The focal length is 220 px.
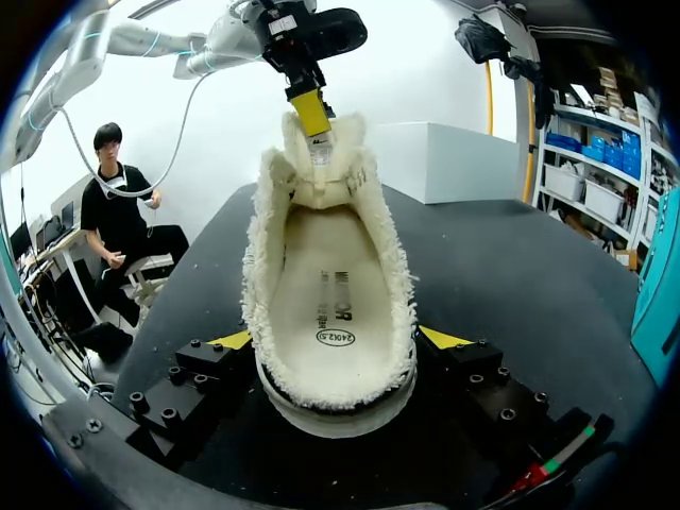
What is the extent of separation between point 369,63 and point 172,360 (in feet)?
5.260

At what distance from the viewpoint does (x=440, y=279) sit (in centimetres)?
17.6

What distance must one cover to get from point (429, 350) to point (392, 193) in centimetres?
37.0

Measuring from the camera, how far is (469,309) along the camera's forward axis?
0.462 feet

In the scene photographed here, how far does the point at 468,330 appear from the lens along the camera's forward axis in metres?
0.124

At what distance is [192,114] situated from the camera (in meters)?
0.989

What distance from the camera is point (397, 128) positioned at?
38.3cm

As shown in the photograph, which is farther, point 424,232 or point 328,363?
point 424,232

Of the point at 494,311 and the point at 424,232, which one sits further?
the point at 424,232

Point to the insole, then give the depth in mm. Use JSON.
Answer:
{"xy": [332, 308], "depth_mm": 115}

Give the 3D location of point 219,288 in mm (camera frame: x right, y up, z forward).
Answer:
(-108, -32, 176)

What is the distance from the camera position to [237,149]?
1235 millimetres

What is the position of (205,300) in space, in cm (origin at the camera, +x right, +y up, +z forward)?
(-11.5, -4.0, 16.1)

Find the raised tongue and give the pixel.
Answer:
(317,159)

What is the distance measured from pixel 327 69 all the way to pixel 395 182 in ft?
4.015

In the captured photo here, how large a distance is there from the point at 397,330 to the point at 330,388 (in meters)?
0.035

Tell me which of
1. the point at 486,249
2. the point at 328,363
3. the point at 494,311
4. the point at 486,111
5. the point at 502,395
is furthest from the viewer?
the point at 486,111

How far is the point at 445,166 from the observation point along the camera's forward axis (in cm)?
33.7

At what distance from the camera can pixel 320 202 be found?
0.169 m
